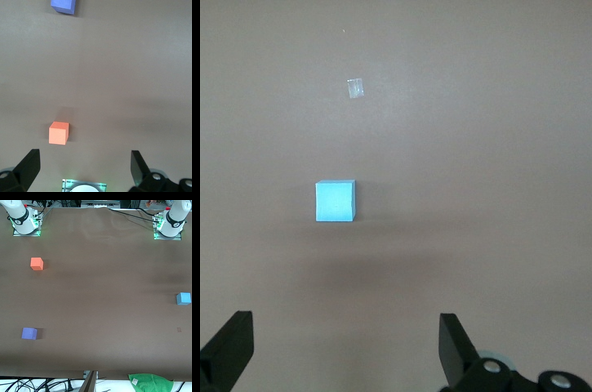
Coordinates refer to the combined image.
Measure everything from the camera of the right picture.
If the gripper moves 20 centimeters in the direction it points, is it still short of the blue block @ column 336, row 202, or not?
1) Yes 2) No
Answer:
1)
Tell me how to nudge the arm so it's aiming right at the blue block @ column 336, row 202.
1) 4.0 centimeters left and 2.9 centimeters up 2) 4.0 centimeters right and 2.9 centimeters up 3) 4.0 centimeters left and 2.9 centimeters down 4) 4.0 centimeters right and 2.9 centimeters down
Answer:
1)
